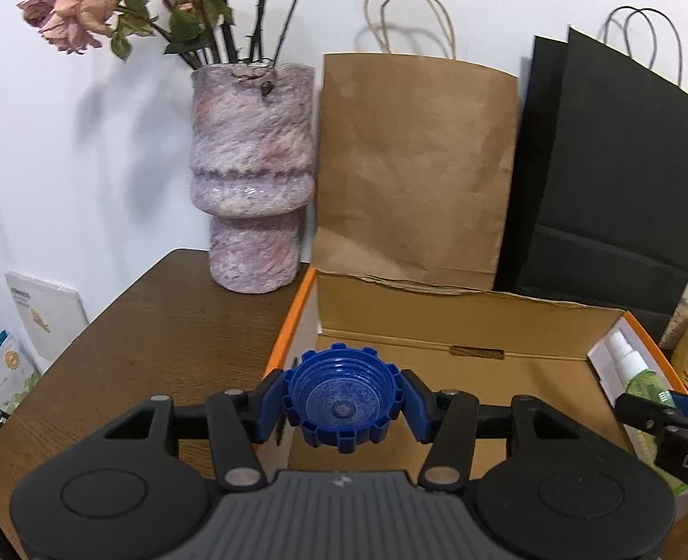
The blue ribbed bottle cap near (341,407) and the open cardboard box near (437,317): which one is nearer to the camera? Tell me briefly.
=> Should be the blue ribbed bottle cap.
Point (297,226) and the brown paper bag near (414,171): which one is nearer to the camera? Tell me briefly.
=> Should be the brown paper bag near (414,171).
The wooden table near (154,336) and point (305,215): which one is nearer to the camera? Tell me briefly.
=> Should be the wooden table near (154,336).
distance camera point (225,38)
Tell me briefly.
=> Close to 240 mm.
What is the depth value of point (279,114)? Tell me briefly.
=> Depth: 277 mm.
